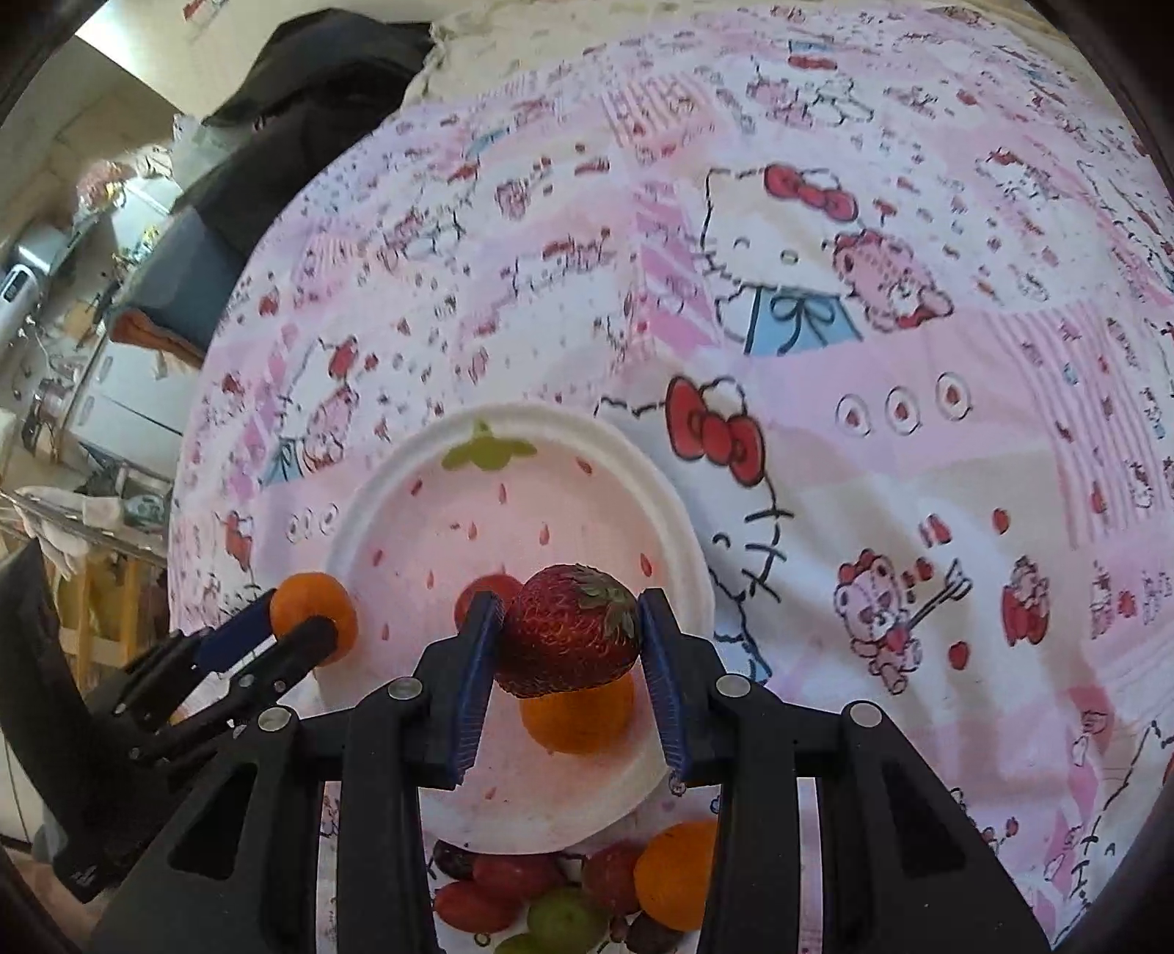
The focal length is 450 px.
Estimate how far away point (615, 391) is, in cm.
18.3
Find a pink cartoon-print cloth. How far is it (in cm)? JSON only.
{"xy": [858, 266], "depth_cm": 15.1}
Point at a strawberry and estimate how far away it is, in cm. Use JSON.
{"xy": [569, 634], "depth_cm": 10.0}
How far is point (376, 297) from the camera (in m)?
0.306
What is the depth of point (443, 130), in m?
0.431
